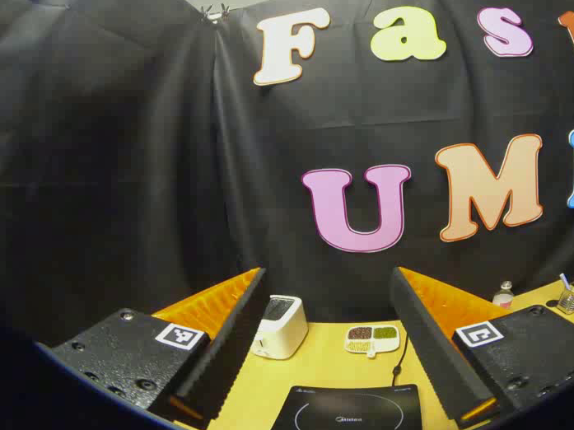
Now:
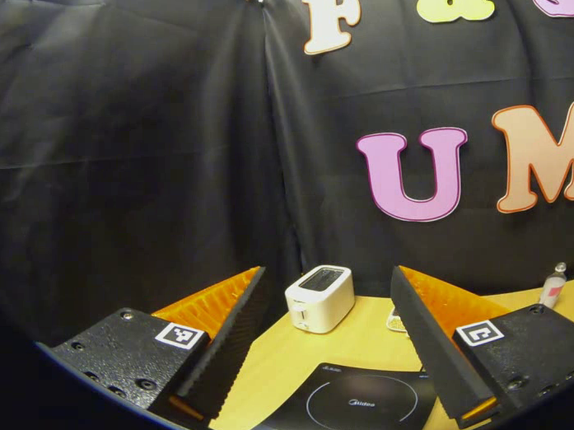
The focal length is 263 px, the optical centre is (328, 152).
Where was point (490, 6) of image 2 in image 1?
[442, 45]
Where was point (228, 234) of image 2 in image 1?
[175, 267]
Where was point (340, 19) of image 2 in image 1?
[293, 50]
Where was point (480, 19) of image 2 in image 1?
[430, 58]
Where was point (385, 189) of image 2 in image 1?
[330, 223]
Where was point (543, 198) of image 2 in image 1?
[483, 226]
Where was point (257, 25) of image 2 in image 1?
[208, 49]
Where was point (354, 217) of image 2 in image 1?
[299, 249]
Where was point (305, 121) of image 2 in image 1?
[249, 152]
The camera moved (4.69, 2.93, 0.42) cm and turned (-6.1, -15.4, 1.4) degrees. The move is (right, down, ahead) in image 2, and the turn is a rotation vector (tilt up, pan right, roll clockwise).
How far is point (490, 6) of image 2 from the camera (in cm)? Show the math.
In image 1: (442, 45)
Lens distortion: too large to triangulate
Depth ~ 53.5 cm
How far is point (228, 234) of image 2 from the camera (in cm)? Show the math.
In image 1: (175, 267)
Lens distortion: too large to triangulate
Depth ~ 66.6 cm
